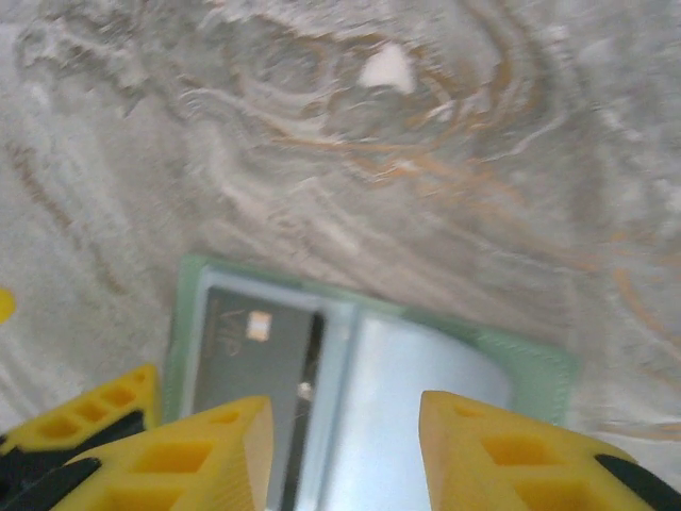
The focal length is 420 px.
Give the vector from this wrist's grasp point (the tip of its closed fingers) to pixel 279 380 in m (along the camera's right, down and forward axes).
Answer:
(-0.026, 0.014, 0.070)

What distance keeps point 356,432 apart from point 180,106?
16.3 centimetres

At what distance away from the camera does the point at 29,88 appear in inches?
9.19

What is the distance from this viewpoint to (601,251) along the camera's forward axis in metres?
0.13

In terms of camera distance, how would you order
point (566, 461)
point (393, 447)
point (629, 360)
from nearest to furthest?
1. point (566, 461)
2. point (629, 360)
3. point (393, 447)

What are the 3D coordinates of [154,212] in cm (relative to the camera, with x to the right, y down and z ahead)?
(-9.0, -2.1, 20.0)

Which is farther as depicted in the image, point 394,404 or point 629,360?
point 394,404

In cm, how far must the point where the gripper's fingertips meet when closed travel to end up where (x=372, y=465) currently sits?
7.9

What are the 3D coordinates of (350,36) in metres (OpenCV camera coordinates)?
(0.003, -0.086, 0.162)

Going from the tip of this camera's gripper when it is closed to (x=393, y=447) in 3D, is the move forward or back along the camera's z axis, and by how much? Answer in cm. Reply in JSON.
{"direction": "forward", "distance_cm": 6.2}

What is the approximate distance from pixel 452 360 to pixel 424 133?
83 millimetres

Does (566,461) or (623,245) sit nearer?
(566,461)

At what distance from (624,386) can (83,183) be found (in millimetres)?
255

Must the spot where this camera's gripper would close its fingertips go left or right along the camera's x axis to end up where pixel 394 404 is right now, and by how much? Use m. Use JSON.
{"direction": "right", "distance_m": 0.019}

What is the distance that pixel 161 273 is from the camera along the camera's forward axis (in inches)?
7.84

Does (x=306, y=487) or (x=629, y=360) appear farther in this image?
(x=306, y=487)

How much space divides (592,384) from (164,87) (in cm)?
21.5

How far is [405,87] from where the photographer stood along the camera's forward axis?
0.15m

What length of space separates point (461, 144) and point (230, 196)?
0.10 metres

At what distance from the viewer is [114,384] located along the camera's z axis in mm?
158

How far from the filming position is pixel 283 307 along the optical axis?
162 millimetres

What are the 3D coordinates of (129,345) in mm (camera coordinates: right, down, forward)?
(-107, 45, 208)

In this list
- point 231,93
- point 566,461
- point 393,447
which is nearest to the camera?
point 566,461

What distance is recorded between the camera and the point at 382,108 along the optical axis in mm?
157

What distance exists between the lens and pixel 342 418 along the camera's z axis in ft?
0.52

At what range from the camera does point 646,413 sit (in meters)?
0.13

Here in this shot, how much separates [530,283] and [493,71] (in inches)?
2.91
